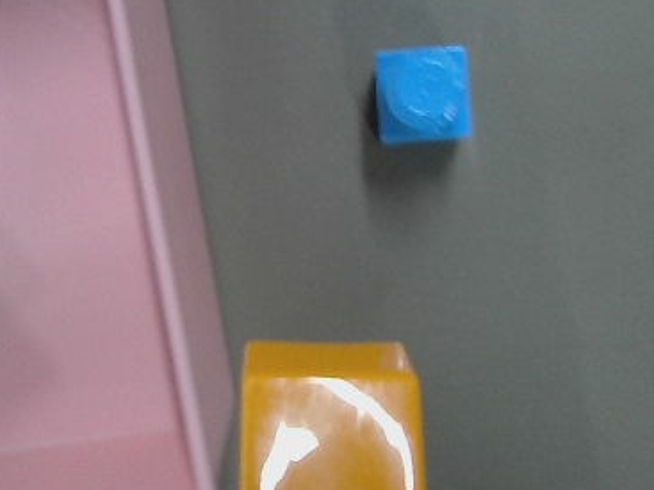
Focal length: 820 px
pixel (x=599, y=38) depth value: 319 mm
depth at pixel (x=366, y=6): 322 mm
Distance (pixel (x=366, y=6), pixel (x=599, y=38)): 89 mm
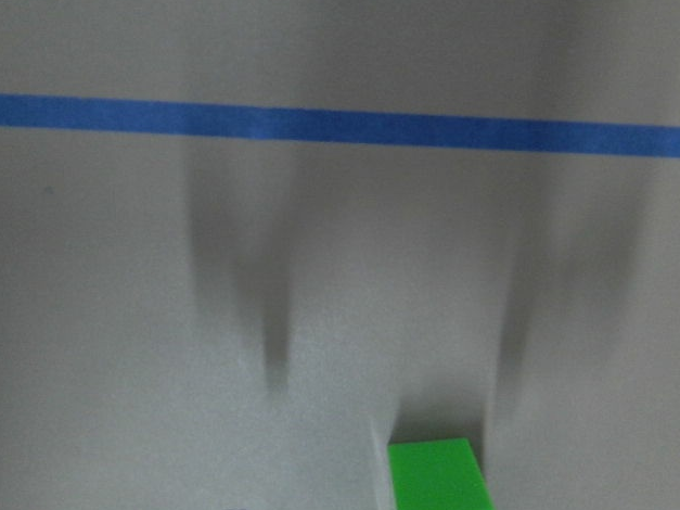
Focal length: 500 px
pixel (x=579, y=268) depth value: 177 mm
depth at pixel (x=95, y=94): 158 mm
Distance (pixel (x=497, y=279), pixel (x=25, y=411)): 182 mm
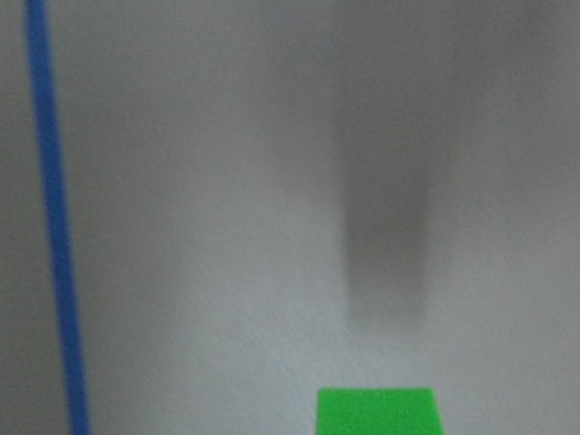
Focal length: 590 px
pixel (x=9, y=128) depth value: 262 mm
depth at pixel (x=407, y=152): 246 mm
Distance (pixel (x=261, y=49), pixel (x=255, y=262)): 91 mm
